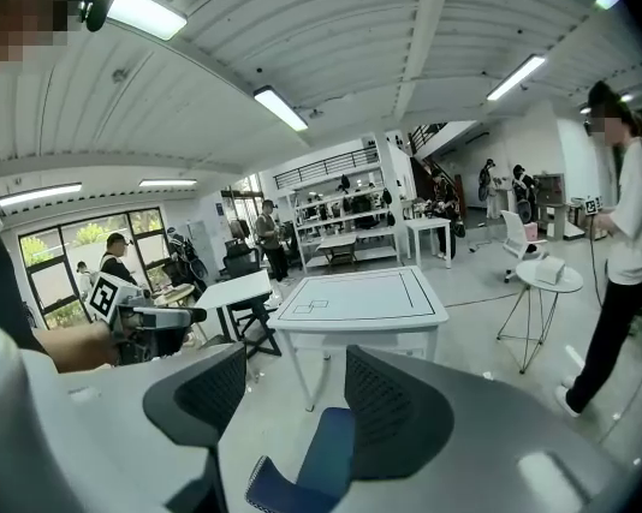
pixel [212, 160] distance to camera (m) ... 3.15
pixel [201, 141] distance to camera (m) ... 2.25
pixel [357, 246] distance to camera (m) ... 4.44
